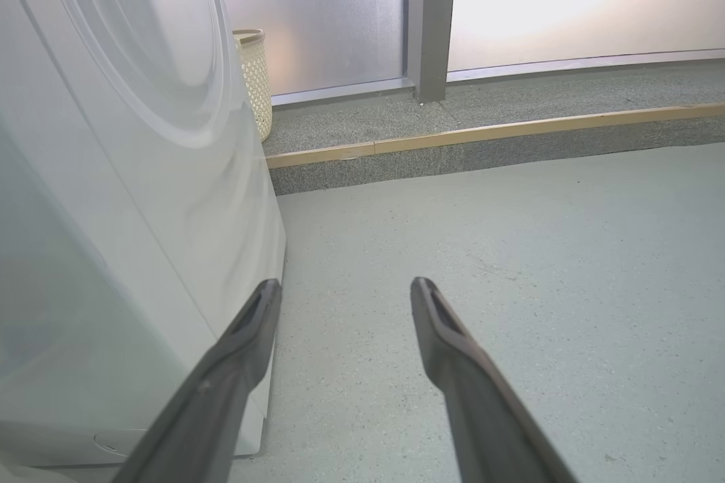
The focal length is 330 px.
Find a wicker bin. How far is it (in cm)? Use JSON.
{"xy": [247, 37], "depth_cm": 71.8}
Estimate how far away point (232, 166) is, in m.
0.438
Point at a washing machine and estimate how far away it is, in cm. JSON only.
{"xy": [101, 230], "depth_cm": 19.3}
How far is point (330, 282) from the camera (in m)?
0.659
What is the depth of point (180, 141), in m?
0.301
